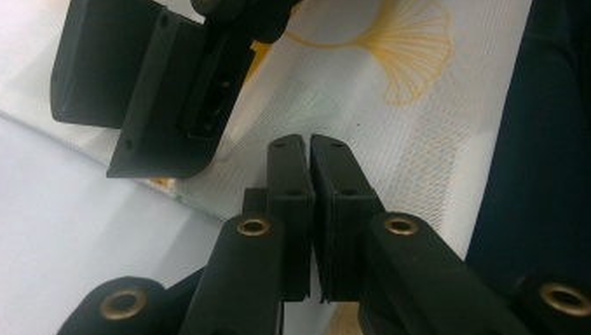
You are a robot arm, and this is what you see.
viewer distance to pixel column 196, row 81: 90 mm
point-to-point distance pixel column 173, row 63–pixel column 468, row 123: 95 mm
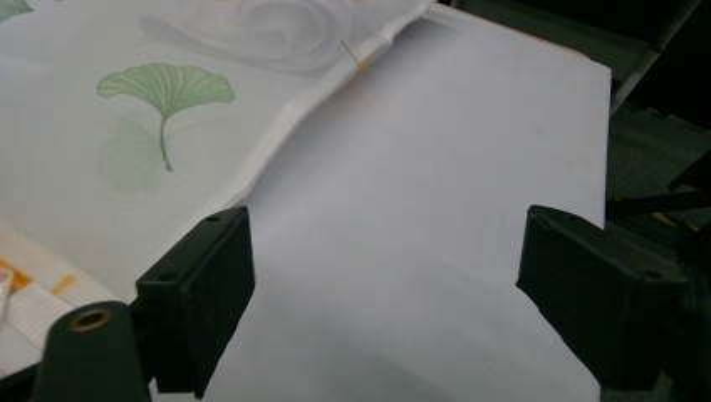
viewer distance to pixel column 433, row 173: 205 mm
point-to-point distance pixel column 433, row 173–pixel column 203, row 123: 127 mm
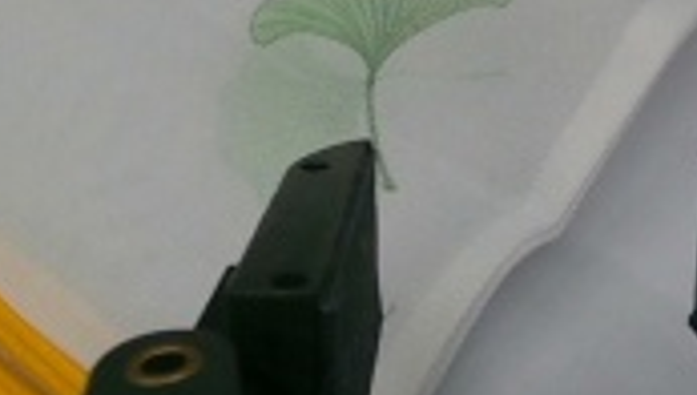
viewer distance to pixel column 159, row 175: 178 mm
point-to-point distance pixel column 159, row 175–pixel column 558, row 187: 78 mm
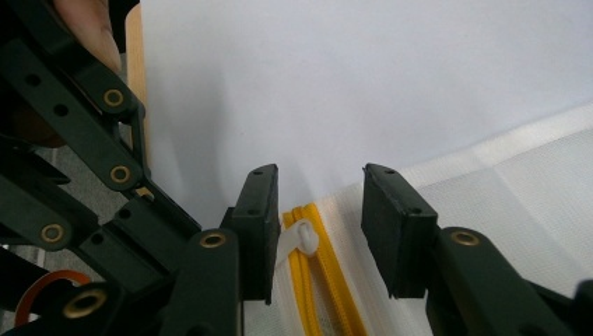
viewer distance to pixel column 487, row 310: 46 mm
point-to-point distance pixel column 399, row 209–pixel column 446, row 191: 59 mm
